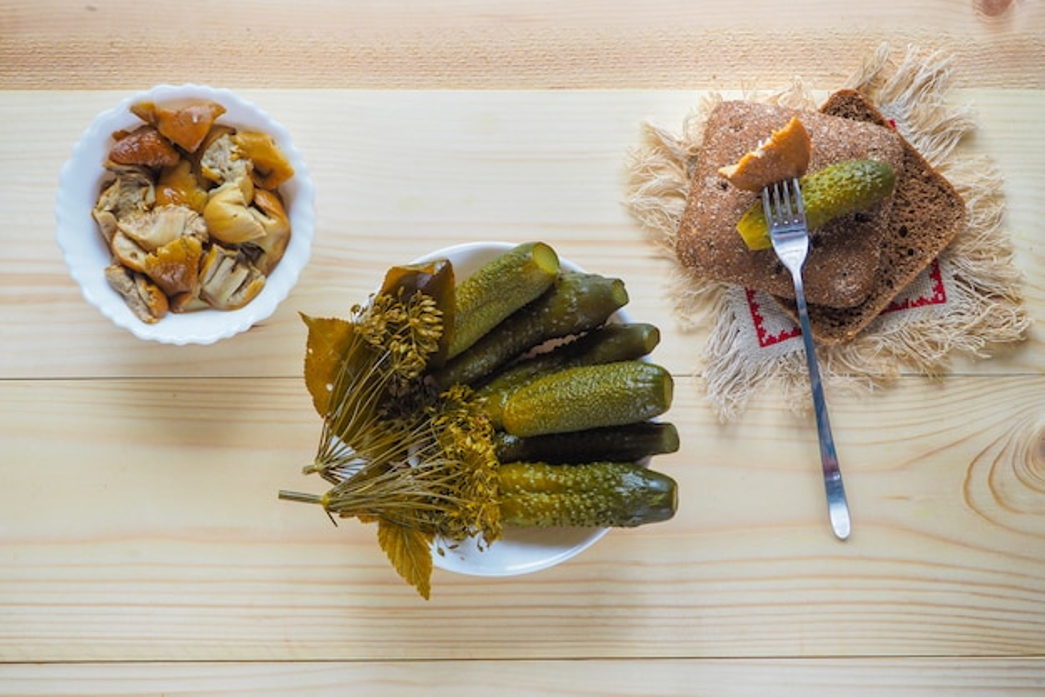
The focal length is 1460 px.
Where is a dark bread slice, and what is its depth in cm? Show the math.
Pixel: (903, 237)
Edge pixels: (847, 340), (913, 147)
Size in pixels = sqrt((913 - 847)**2 + (340 - 147)**2) = 204 px
Real size ~ 11.0 cm
Depth = focal length * real size / size in pixels = 1460 * 11.0 / 204 = 78.7 cm
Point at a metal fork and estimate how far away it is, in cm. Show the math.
Pixel: (795, 259)
Edge pixels: (778, 182), (842, 539)
Size in pixels = sqrt((842 - 778)**2 + (539 - 182)**2) = 363 px
Real size ~ 18.6 cm
Depth = focal length * real size / size in pixels = 1460 * 18.6 / 363 = 74.8 cm
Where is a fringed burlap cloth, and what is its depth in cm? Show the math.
Pixel: (910, 322)
Edge pixels: (673, 295), (1000, 219)
Size in pixels = sqrt((1000 - 673)**2 + (295 - 219)**2) = 336 px
Real size ~ 18.1 cm
Depth = focal length * real size / size in pixels = 1460 * 18.1 / 336 = 78.6 cm
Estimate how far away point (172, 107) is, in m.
0.73
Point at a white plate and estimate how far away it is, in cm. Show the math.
Pixel: (513, 539)
Edge pixels: (486, 242), (519, 572)
Size in pixels = sqrt((519 - 486)**2 + (572 - 242)**2) = 332 px
Real size ~ 16.3 cm
Depth = focal length * real size / size in pixels = 1460 * 16.3 / 332 = 71.7 cm
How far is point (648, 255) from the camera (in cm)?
79.0
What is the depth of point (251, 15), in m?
0.80
